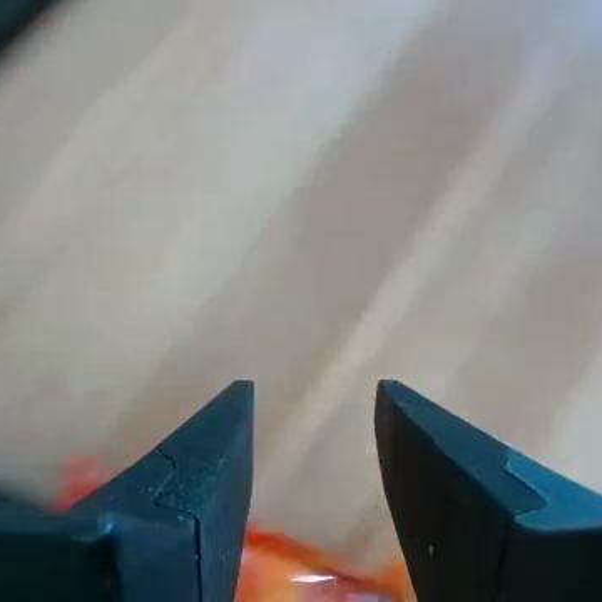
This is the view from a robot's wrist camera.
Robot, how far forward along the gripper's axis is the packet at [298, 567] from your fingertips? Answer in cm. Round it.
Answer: about 4 centimetres
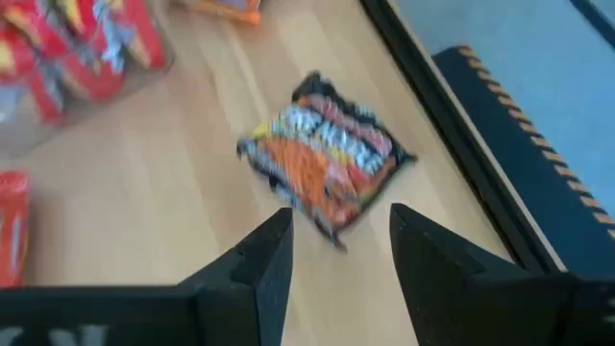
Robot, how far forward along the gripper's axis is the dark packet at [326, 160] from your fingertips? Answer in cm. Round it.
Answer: about 17 centimetres
